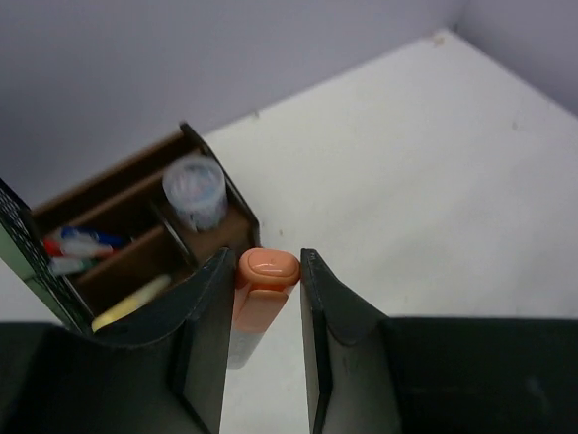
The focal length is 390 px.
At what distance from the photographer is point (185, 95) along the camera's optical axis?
52.0cm

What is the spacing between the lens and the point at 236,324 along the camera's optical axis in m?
0.154

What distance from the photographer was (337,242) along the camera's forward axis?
50.2 cm

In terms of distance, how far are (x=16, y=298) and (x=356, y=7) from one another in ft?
1.903

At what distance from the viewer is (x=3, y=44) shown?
35.6 centimetres

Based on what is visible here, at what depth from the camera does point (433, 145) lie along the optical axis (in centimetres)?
59.7

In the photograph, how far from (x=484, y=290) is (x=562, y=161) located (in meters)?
0.273

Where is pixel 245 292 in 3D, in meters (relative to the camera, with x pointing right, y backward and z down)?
(-0.015, -0.133, 0.026)

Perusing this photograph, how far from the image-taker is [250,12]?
48.7 cm

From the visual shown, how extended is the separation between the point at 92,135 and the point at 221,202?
22.1 centimetres

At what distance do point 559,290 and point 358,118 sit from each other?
36.5 cm

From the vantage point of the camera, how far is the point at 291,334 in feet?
1.436

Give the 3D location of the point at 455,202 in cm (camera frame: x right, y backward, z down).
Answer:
(23.3, -54.2, -2.1)

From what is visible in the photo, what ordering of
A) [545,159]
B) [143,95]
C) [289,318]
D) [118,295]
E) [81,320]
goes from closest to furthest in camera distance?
1. [81,320]
2. [118,295]
3. [289,318]
4. [143,95]
5. [545,159]

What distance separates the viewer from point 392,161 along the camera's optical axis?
0.577 m

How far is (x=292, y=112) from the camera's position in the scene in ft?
2.054

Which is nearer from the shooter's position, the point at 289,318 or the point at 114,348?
the point at 114,348

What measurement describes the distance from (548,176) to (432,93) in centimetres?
22.4

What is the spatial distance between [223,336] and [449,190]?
0.510 m

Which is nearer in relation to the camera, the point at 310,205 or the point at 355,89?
the point at 310,205

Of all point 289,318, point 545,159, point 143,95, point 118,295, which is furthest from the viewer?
point 545,159

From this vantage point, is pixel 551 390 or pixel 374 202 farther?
pixel 374 202

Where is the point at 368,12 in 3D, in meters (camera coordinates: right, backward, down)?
(0.126, -0.612, -0.326)
